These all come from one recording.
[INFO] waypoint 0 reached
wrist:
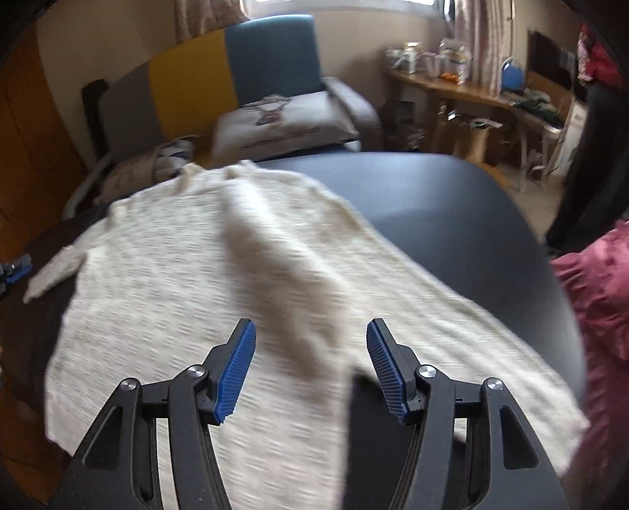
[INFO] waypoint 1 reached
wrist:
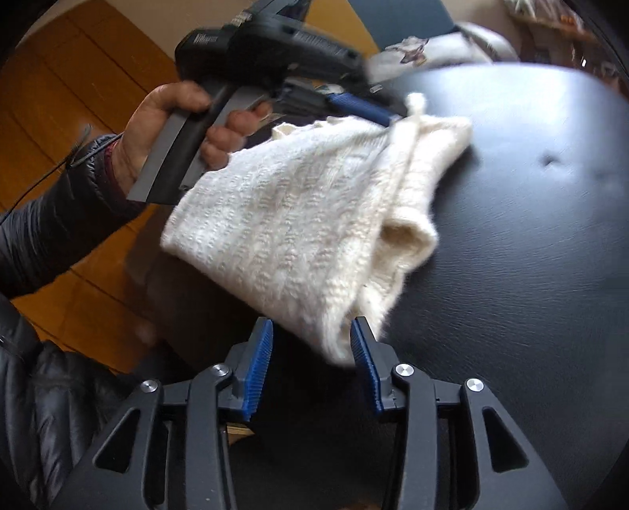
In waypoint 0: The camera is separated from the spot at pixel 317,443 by 137mm.
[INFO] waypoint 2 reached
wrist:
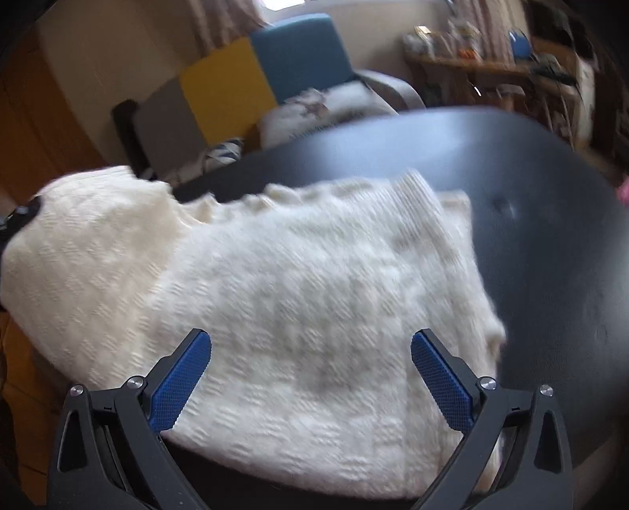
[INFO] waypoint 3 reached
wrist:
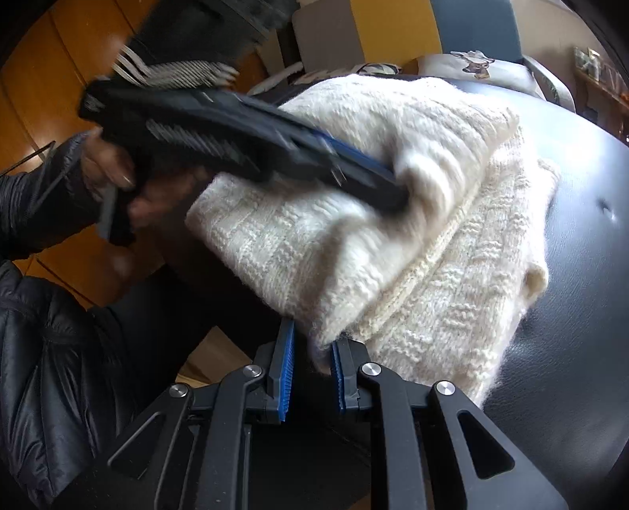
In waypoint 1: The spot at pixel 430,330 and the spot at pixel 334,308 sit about 56mm from each other.
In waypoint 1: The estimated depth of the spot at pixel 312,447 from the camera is 114mm.
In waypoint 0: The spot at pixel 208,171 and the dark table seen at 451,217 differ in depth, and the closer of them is the dark table seen at 451,217.
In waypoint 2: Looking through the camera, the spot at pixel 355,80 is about 865mm away.
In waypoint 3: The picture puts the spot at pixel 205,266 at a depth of 244mm.
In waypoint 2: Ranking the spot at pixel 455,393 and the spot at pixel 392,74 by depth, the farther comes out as the spot at pixel 392,74.
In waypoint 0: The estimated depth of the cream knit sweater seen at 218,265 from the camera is 250mm.
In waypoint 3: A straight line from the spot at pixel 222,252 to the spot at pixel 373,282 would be 91mm long.
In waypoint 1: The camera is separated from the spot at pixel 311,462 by 107mm.
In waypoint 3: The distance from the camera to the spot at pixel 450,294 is 105mm.
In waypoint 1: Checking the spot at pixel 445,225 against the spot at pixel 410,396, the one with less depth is the spot at pixel 410,396.
